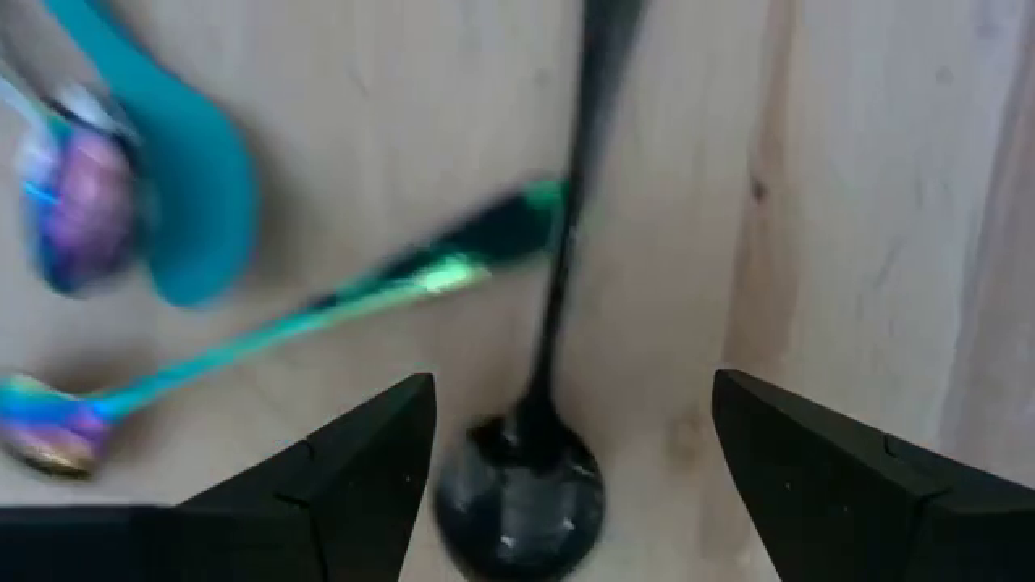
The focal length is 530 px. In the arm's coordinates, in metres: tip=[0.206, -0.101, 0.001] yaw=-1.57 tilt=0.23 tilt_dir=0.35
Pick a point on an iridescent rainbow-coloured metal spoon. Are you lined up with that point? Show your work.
Iridescent rainbow-coloured metal spoon: at (59, 425)
Spot straight below the gripper: (569, 370)
Offset right in the picture: about -0.128 m
Offset up in the picture: about -0.016 m
Picture right, in the arm's axes = (cos(yaw), sin(yaw)) = (cos(-1.57), sin(-1.57)) = (0.001, -1.000)
Picture up, in the arm's axes = (-sin(yaw), cos(yaw)) = (1.000, 0.001)
Move = offset right * picture right + offset up * picture up = -0.128 * (0.001, -1.000) + (-0.016) * (1.000, 0.001) = (-0.016, 0.128) m
Goal = tip + move = (0.206, -0.101) + (-0.016, 0.128) = (0.190, 0.027) m
Distance to move = sqrt((-0.016)^2 + 0.128^2) = 0.129 m
Lined up (within 0.02 m)? 0.129 >= 0.02, so no
